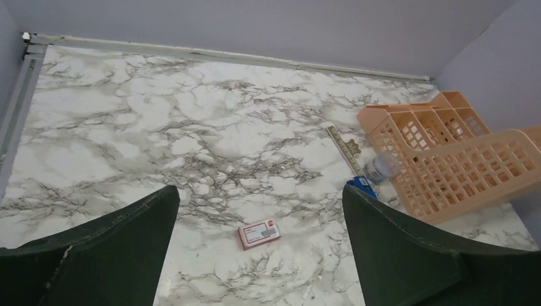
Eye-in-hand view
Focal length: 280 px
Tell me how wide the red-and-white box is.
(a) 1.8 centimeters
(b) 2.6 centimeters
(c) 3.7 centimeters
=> c
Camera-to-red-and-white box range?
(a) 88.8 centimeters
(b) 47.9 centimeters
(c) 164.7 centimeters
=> b
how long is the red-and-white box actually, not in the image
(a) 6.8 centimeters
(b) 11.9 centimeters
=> a
